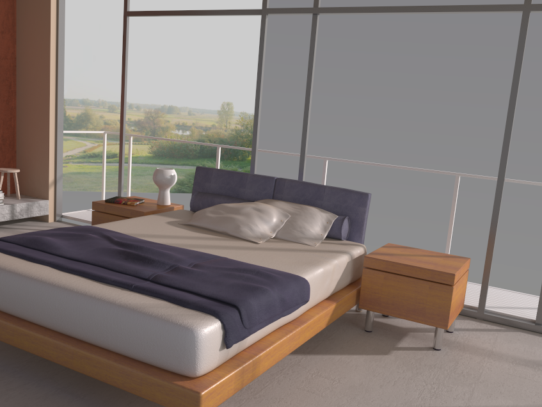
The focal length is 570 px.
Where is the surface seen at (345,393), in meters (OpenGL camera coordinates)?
(0.41, -1.06, -3.15)

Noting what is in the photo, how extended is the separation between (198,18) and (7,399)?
74.0ft

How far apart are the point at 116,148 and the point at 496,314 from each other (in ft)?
68.0

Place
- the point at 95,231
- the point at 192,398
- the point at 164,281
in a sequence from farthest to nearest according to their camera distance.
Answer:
the point at 95,231 > the point at 164,281 > the point at 192,398

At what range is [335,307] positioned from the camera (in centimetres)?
372

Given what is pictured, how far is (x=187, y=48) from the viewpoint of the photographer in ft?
77.6

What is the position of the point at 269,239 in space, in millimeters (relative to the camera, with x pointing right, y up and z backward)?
(-9, -267, -4258)

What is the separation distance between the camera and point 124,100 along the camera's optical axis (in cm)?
615

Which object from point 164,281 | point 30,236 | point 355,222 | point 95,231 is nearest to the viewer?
point 164,281

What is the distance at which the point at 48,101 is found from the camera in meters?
6.53

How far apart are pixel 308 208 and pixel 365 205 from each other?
1.47ft

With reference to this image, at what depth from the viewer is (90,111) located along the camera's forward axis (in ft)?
74.5

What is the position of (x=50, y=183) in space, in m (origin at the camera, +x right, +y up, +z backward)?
(-2.60, 0.23, -6.68)

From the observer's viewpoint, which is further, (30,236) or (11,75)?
(11,75)

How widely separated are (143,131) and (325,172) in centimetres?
1883

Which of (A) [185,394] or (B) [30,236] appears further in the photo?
(B) [30,236]

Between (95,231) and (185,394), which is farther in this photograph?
(95,231)

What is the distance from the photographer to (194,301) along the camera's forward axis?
2.71 m

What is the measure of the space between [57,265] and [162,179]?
7.08 feet

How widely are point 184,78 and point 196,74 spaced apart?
549 millimetres

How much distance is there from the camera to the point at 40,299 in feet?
9.52

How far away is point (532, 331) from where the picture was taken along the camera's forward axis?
14.3 feet

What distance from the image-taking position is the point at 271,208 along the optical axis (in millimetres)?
4410
